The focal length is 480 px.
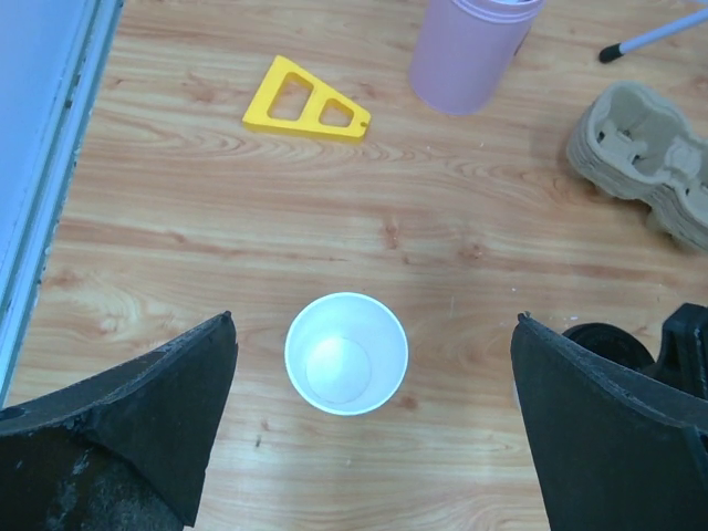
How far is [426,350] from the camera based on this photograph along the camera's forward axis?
0.461 m

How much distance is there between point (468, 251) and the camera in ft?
1.644

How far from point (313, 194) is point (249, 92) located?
0.144 meters

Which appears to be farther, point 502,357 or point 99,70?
point 99,70

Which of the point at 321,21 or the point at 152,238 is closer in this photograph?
the point at 152,238

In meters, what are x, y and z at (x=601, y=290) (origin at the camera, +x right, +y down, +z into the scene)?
(0.267, 0.027, 0.501)

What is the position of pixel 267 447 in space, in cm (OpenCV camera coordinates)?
(-7.6, 15.9, 42.0)

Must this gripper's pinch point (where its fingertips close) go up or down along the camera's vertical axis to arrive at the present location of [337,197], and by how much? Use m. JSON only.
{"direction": "up", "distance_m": 0.090}

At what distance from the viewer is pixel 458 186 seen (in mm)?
526

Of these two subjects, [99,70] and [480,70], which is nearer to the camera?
[480,70]

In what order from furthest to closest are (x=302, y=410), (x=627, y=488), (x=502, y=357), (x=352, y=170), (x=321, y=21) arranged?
(x=321, y=21), (x=352, y=170), (x=502, y=357), (x=302, y=410), (x=627, y=488)

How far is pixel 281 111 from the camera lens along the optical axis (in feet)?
1.747

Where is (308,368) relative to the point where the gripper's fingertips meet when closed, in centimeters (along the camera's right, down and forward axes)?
(-4.8, 7.6, 29.0)

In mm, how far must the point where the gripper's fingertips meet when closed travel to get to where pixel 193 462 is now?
63

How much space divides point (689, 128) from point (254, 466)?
54.2 centimetres

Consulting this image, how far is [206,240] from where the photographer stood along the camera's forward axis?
478 millimetres

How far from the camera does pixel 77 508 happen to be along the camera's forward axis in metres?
0.071

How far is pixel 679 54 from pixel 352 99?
1.526 ft

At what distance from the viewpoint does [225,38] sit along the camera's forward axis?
22.06 inches

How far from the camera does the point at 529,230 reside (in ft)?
1.693

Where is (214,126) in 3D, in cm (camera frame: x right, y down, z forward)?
(-14.9, -14.9, 52.1)

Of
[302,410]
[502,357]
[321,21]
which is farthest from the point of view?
[321,21]

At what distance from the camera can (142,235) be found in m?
0.474

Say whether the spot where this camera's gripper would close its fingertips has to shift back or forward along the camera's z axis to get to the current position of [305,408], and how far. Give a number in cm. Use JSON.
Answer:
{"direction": "forward", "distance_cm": 28.5}

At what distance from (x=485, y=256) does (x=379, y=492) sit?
0.835 ft

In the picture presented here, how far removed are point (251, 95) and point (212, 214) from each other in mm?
149

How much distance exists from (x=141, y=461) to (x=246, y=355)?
363 millimetres
